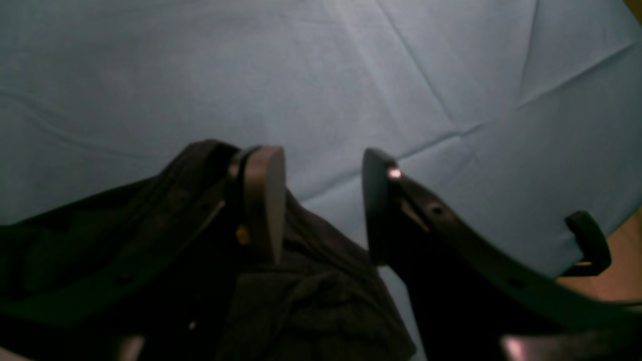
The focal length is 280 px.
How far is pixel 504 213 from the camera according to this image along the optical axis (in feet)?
0.929

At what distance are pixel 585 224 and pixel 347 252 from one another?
0.255 m

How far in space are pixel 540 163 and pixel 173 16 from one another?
435 millimetres

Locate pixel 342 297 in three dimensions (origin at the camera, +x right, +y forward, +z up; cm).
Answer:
(1.7, 21.9, -9.2)

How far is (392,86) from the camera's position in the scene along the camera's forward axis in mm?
310

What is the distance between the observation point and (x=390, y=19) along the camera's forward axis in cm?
34.2

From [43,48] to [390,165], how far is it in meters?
0.349

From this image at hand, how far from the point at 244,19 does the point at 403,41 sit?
187mm

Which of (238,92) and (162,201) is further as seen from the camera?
(238,92)

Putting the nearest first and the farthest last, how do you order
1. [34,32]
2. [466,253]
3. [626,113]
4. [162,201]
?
[466,253], [162,201], [34,32], [626,113]

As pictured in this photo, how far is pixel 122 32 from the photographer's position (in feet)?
0.898

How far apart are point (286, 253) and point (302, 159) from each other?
3.53 inches

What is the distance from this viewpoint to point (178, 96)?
26.3 cm

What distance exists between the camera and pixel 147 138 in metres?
0.246

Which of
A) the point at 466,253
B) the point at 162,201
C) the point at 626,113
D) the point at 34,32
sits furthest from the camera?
the point at 626,113

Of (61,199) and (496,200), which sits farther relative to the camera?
(496,200)

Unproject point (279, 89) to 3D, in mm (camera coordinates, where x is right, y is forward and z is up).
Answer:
(-44, 285, 95)

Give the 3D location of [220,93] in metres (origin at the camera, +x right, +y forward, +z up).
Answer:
(-0.100, 0.272, 0.087)

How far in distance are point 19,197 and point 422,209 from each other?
30.0 cm

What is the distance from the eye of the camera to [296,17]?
1.047 feet

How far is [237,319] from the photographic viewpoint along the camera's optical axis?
0.671 ft

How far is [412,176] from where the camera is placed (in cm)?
27.8
